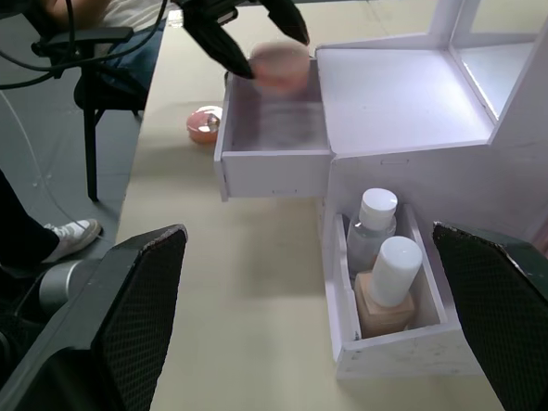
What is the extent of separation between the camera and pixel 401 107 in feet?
0.956

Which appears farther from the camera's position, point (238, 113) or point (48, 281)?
point (48, 281)

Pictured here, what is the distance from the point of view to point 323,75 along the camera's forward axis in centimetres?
32.6

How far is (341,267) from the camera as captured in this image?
0.268 m

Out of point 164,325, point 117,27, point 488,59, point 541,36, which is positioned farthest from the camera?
point 117,27

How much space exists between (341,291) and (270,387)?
0.294ft

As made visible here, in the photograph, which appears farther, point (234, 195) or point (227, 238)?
point (227, 238)

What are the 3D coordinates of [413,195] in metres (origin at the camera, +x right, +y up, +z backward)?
(0.108, 0.008, -0.282)

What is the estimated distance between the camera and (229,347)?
0.952 feet

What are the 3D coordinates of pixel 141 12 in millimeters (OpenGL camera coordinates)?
(-397, 577, -1076)

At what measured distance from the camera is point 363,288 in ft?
0.797

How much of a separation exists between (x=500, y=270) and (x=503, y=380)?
0.022 metres

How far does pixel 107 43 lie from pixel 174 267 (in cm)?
101.9

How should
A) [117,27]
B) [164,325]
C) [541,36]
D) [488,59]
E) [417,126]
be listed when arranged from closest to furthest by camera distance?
[164,325] < [541,36] < [417,126] < [488,59] < [117,27]

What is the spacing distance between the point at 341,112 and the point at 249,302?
0.579 feet

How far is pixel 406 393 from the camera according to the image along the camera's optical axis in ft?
0.876

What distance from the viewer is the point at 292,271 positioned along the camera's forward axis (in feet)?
1.094

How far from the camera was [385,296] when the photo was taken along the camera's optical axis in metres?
0.223

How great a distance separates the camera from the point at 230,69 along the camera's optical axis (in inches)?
12.39

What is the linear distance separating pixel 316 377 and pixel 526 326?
23.6 centimetres

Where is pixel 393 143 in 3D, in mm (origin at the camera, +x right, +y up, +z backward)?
(86, 45, -262)

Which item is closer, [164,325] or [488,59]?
[164,325]

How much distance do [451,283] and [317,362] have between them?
0.698 ft
